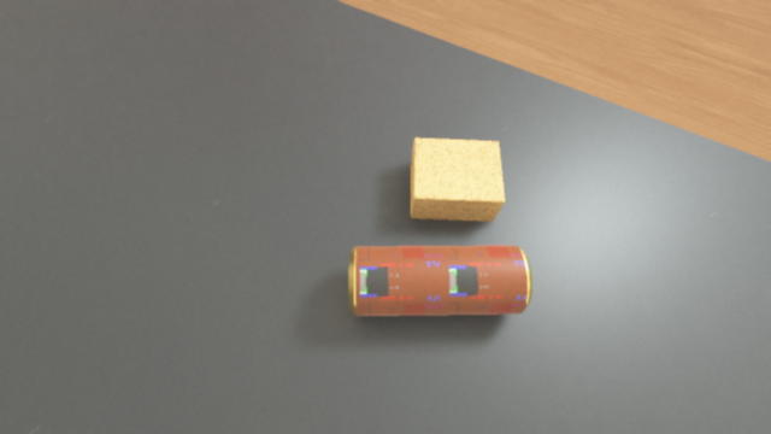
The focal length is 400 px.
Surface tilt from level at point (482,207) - 90°
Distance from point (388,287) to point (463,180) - 11.6 cm
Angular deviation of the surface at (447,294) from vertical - 49°
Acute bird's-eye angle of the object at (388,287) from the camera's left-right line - 1°
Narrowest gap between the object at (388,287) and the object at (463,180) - 3.6 cm
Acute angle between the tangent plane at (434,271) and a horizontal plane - 4°
